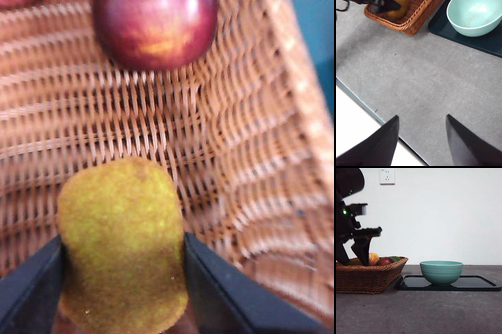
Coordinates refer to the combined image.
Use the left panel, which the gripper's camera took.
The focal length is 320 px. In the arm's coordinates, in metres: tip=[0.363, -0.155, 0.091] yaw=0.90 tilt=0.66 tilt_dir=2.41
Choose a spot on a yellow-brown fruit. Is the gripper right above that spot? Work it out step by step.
Yellow-brown fruit: at (123, 250)
Going straight down, the gripper lands at: (127, 243)
Offset right in the picture ≈ -0.003 m
Offset up in the picture ≈ -0.003 m
Picture right, in the arm's axes = (cos(yaw), sin(yaw)) = (cos(0.90), sin(0.90)) = (0.622, 0.783)
Picture up, in the arm's axes = (-sin(yaw), cos(yaw)) = (-0.783, 0.622)
Move = offset right × picture right + offset up × picture up = -0.003 × (0.622, 0.783) + (-0.003) × (-0.783, 0.622) = (0.000, -0.004) m
Goal = tip + move = (0.363, -0.155) + (0.000, -0.004) = (0.363, -0.159) m
Distance to move = √(0.000² + (-0.004)²) = 0.004 m
Lined up (within 0.02 m)? 0.004 < 0.02, so yes
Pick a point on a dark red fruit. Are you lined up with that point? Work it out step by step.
Dark red fruit: at (155, 28)
Going straight down, the gripper lands at: (127, 243)
Offset right in the picture ≈ 0.014 m
Offset up in the picture ≈ 0.099 m
Picture right, in the arm's axes = (cos(yaw), sin(yaw)) = (cos(0.90), sin(0.90)) = (0.622, 0.783)
Picture up, in the arm's axes = (-sin(yaw), cos(yaw)) = (-0.783, 0.622)
Move = offset right × picture right + offset up × picture up = 0.014 × (0.622, 0.783) + 0.099 × (-0.783, 0.622) = (-0.069, 0.073) m
Goal = tip + move = (0.363, -0.155) + (-0.069, 0.073) = (0.294, -0.082) m
Distance to move = √((-0.069)² + 0.073²) = 0.100 m
Lined up (within 0.02 m)? 0.100 ≥ 0.02, so no
